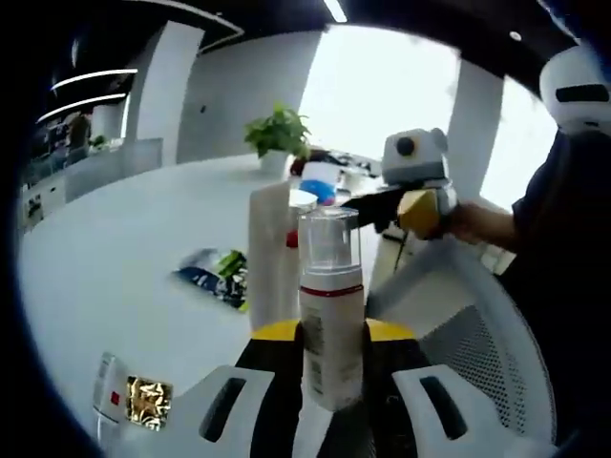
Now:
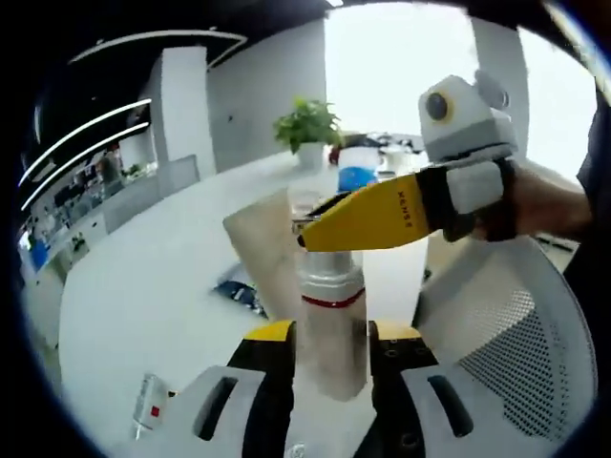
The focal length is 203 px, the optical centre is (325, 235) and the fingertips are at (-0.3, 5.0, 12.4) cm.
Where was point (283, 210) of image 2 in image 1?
[285, 202]
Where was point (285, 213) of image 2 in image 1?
[286, 206]
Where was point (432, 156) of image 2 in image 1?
[389, 179]
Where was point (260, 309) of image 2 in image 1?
[223, 296]
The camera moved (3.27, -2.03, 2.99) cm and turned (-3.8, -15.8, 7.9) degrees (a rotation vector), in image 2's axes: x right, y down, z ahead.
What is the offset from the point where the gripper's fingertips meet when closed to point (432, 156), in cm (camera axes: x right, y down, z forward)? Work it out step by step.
Match in image 1: (389, 179)
Lens distortion: too large to triangulate
Estimated depth ≈ 14.5 cm
Right of the camera ≈ 9.1 cm
Down from the camera ≈ -6.7 cm
Offset = (right, down, depth) - fingertips = (9.1, -6.7, 14.5) - (-0.3, 5.0, 12.4) = (9.4, -11.7, 2.1) cm
Between the fingers? no
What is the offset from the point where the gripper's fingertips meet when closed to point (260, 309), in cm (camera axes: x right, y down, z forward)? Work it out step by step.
Match in image 1: (223, 296)
Lens distortion: too large to triangulate
Estimated depth ≈ 26.5 cm
Right of the camera ≈ -9.3 cm
Down from the camera ≈ 10.6 cm
Offset = (right, down, depth) - fingertips = (-9.3, 10.6, 26.5) - (-0.3, 5.0, 12.4) = (-9.0, 5.6, 14.1) cm
Between the fingers? no
